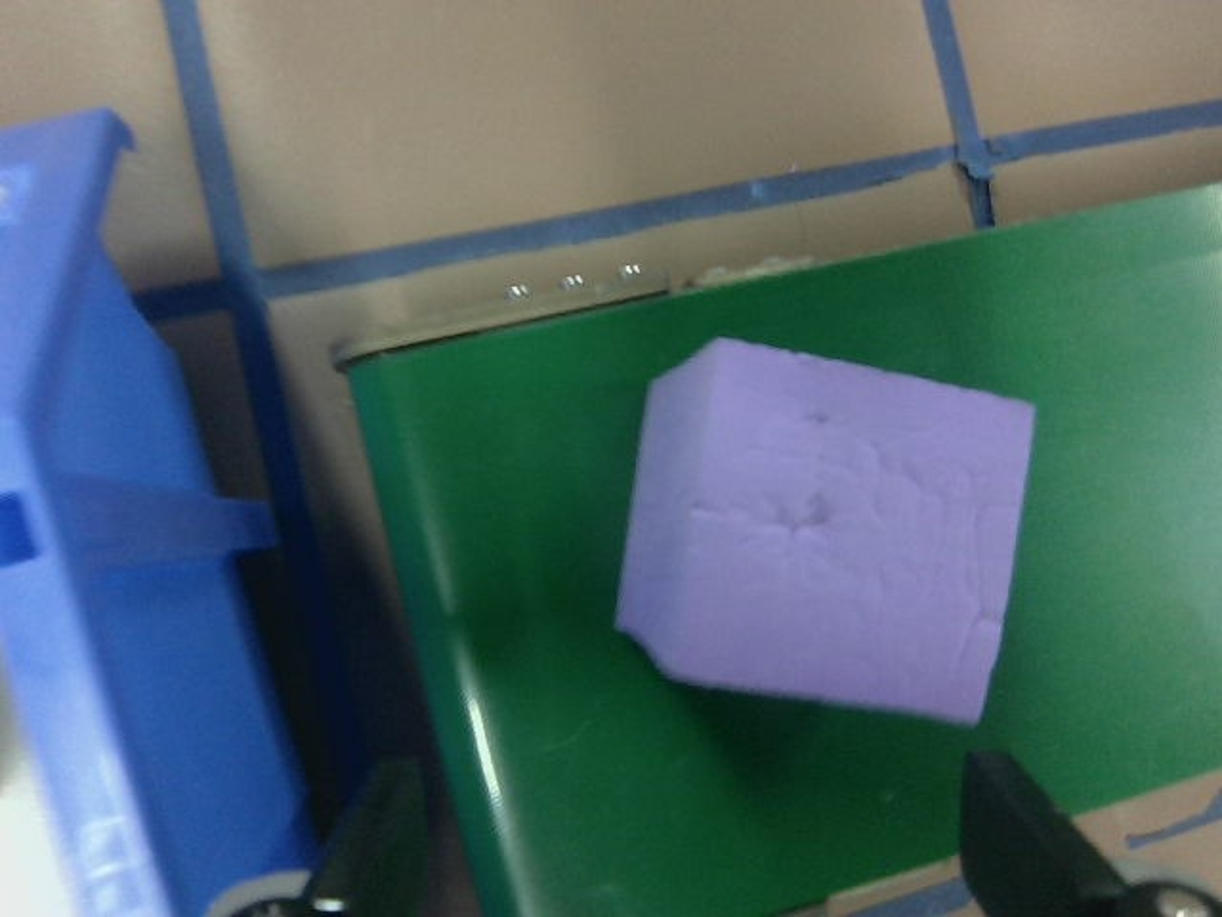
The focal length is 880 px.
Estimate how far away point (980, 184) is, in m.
0.301
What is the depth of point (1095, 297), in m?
0.226
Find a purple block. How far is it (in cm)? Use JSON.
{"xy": [829, 505], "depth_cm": 17.2}
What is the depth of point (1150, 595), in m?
0.224
